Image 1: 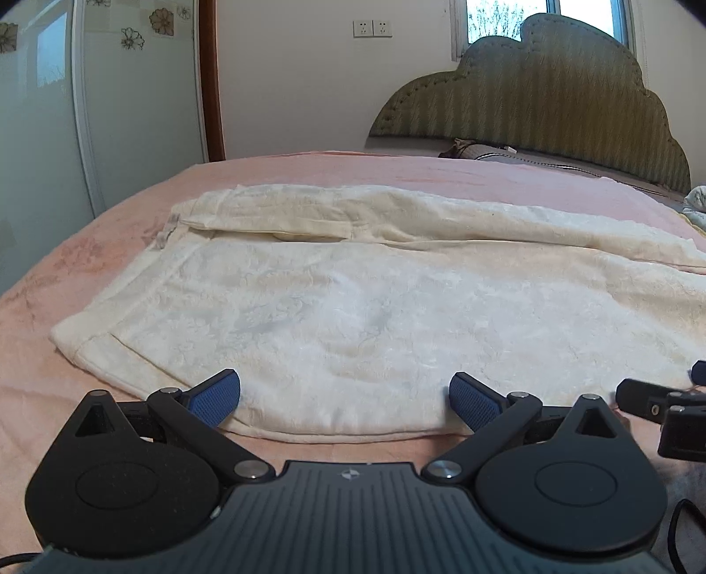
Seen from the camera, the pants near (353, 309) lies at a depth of 0.225 meters.
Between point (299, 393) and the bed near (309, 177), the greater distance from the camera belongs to the bed near (309, 177).
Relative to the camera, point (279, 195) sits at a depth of 0.335 meters.
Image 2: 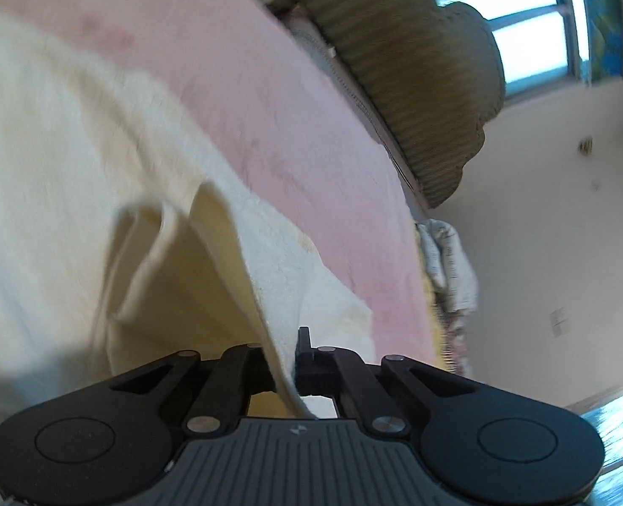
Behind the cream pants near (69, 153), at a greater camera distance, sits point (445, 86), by 1.350 meters.
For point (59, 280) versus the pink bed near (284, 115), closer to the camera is point (59, 280).
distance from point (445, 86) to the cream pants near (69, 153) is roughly 1.814 meters
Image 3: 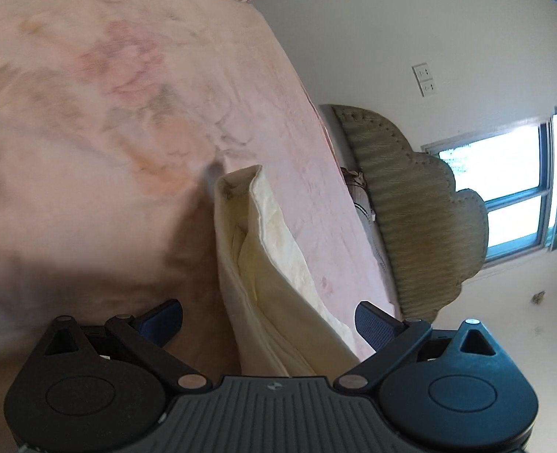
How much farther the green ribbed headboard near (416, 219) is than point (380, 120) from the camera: 0.280 meters.
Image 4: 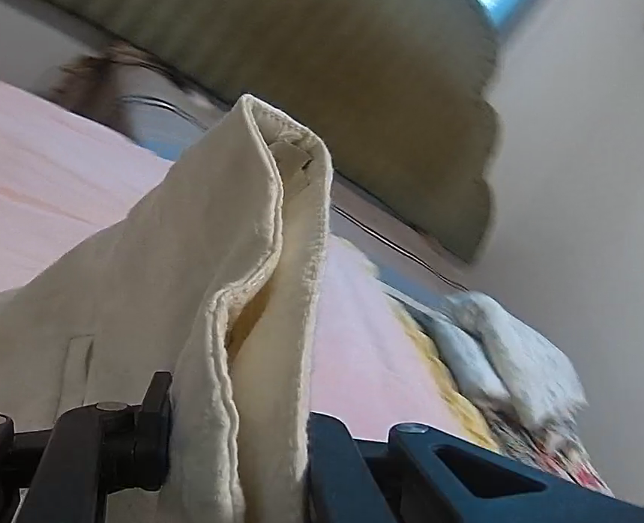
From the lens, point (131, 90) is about 1.193 meters away.
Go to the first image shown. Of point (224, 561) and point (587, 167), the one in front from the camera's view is point (224, 561).
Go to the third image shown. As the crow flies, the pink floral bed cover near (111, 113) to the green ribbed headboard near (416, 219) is 1.834 meters.
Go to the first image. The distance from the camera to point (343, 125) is 1.454 meters.
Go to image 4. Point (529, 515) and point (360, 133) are 1.911 meters apart.
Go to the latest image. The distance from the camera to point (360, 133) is 1.919 meters.
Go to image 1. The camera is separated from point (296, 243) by 0.308 meters.
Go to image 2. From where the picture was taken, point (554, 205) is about 1.864 meters away.
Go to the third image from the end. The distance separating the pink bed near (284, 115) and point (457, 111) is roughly 1.682 meters.
